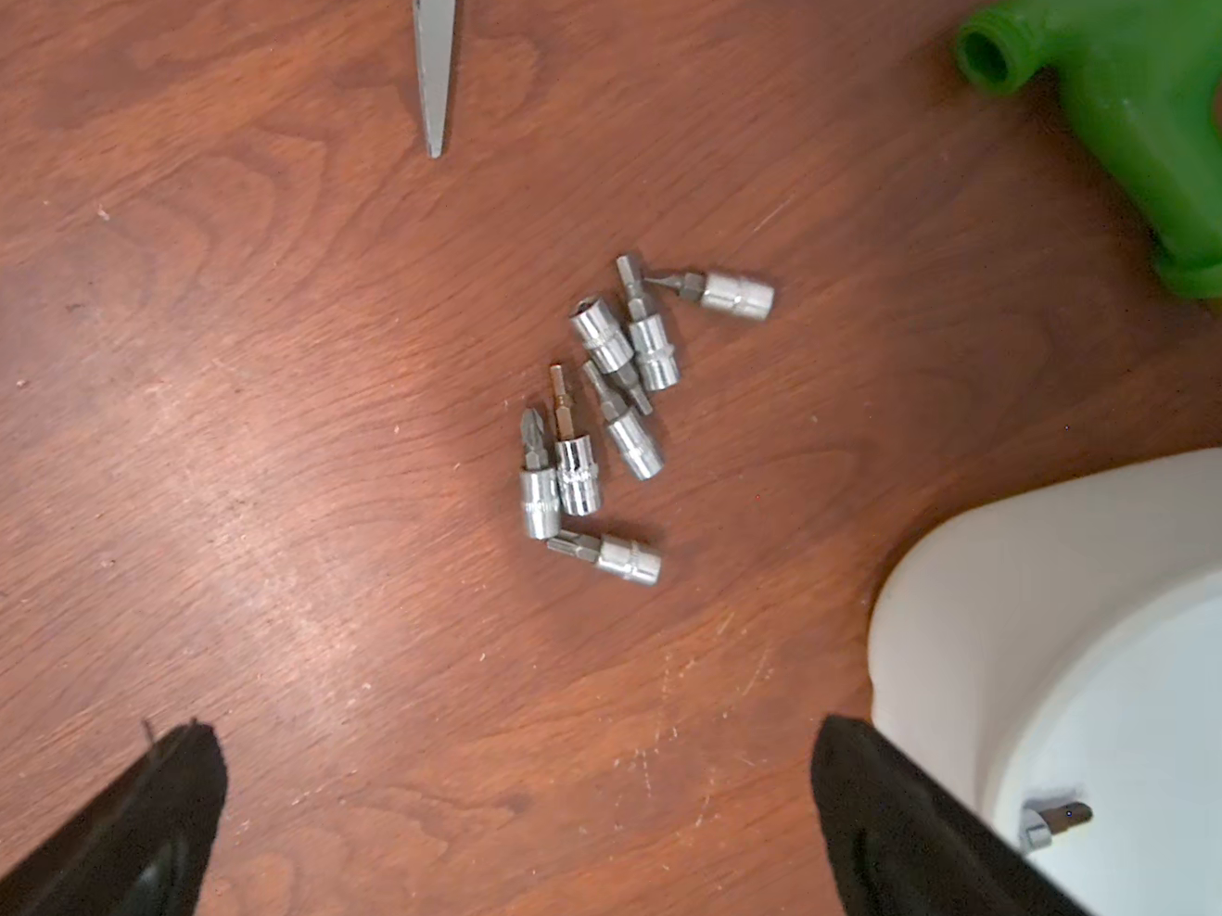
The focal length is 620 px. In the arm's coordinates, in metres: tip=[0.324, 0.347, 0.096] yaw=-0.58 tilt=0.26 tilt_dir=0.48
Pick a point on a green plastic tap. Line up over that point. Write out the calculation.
Green plastic tap: pixel (1186, 35)
Where the gripper would land: (489, 522)
Error right in the image ~ 0.161 m
Error up in the image ~ 0.116 m
Image right, in the arm's axes = (cos(yaw), sin(yaw)) = (cos(-0.58), sin(-0.58)) = (0.836, -0.548)
Image up, in the arm's axes = (-sin(yaw), cos(yaw)) = (0.548, 0.836)
Move = error right * image right + error up * image up = 0.161 * (0.836, -0.548) + 0.116 * (0.548, 0.836) = (0.198, 0.009) m
New position = tip + move = (0.324, 0.347) + (0.198, 0.009) = (0.522, 0.356) m
Length of the move = sqrt(0.198**2 + 0.009**2) = 0.198 m
Lined up already (within 0.02 m)? 0.198 >= 0.02, so no
